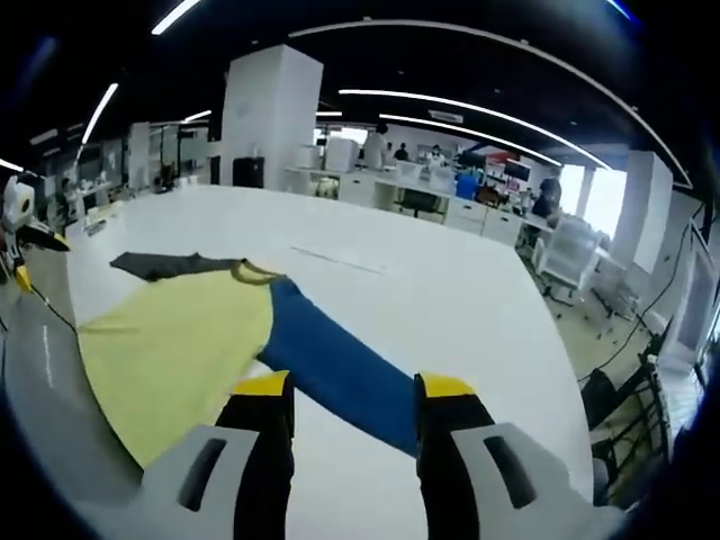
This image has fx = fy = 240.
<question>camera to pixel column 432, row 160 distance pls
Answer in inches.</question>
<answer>The depth is 204.3 in.</answer>
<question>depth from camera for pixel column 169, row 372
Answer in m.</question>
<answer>0.232 m or so.</answer>
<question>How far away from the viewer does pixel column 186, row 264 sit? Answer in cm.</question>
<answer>47.1 cm.</answer>
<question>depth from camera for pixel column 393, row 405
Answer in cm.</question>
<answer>The camera is 25.8 cm from pixel column 393, row 405.</answer>
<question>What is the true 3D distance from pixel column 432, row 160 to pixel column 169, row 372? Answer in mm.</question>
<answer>Somewhere around 6105 mm.</answer>
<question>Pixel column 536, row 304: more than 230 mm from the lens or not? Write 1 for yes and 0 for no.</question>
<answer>1</answer>
